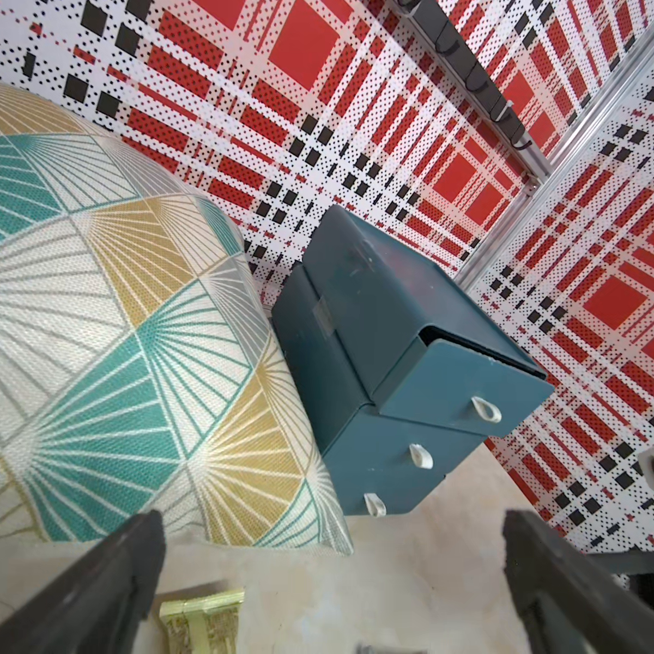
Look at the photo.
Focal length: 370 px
is the patterned cushion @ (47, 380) left of the jaws
[A] No
[B] Yes
B
vertical gripper-frame offset to the yellow packet?
[A] up 6.7 in
[B] down 6.7 in
B
Could you work out how far sideways the hand needs to shift to line up with the yellow packet?
[A] right 3.2 in
[B] left 3.2 in
B
Checking: how far is the patterned cushion from my camera right now?
[A] 27.6 in
[B] 55.4 in
[C] 6.9 in
[D] 13.8 in
C
Approach-axis distance from fingertips to the yellow packet, please.
[A] 2.5 in
[B] 0.7 in
[C] 0.3 in
[D] 1.3 in
A
